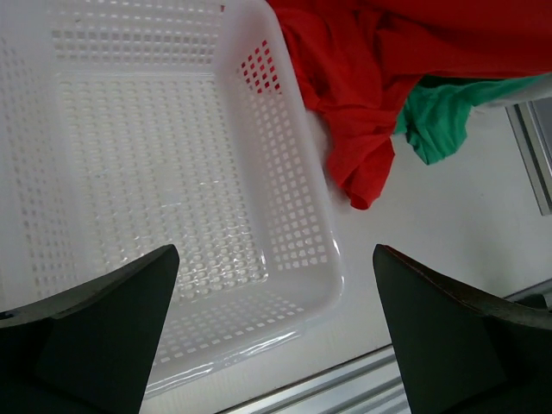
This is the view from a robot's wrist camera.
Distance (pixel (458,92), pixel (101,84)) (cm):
49.1
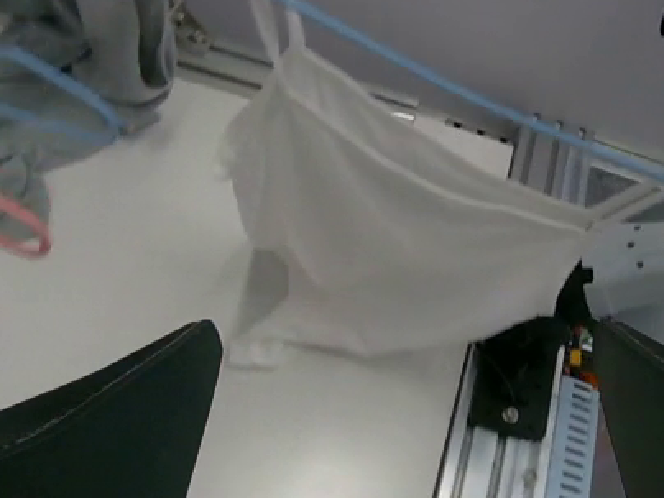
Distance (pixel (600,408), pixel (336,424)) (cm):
24.6
